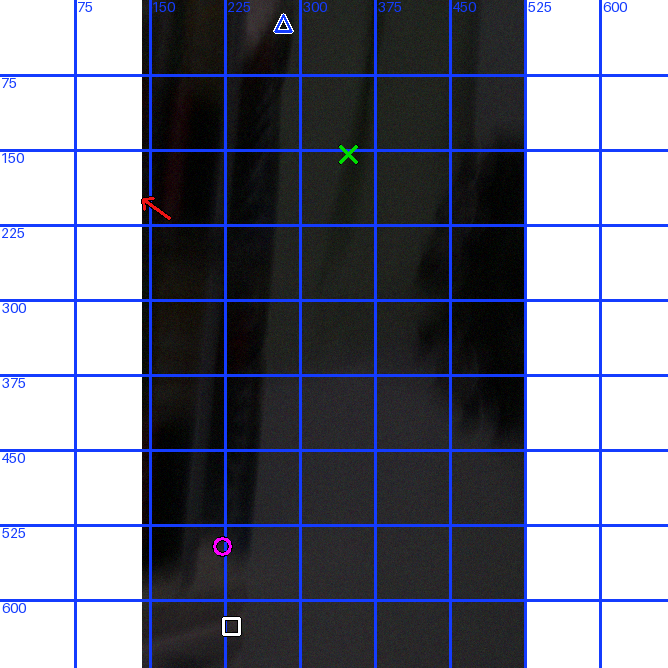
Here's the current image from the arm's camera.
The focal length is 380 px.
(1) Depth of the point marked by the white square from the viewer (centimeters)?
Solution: 175.2
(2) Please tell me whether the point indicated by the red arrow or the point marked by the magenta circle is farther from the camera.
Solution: point marked by the magenta circle
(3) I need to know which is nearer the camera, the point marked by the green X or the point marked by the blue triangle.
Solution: point marked by the green X
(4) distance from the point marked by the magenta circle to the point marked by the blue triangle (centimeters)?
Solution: 199.4
